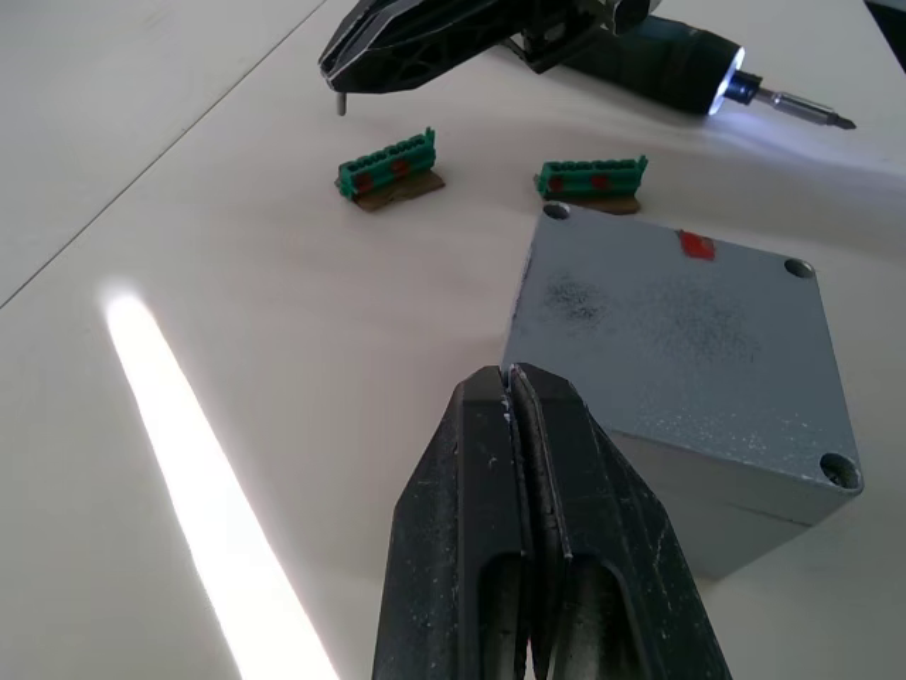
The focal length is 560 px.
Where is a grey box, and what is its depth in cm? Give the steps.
Position in the image: (697, 357)
Edge pixels: (555, 207), (836, 509)
Size in the image = √((836 − 555)² + (509 − 207)²) = 413 px
Actual size ≈ 9.7 cm
Distance from the camera = focal length × actual size ÷ size in the image = 560 × 9.7 ÷ 413 = 13.2 cm
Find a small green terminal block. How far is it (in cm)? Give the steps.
Position in the image: (411, 156)
Edge pixels: (339, 186), (434, 146)
Size in the image = √((434 − 339)² + (186 − 146)²) = 103 px
Actual size ≈ 4.5 cm
Distance from the camera = focal length × actual size ÷ size in the image = 560 × 4.5 ÷ 103 = 24.5 cm
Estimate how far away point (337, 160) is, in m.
0.250
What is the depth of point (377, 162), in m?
0.222
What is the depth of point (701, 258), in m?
0.144
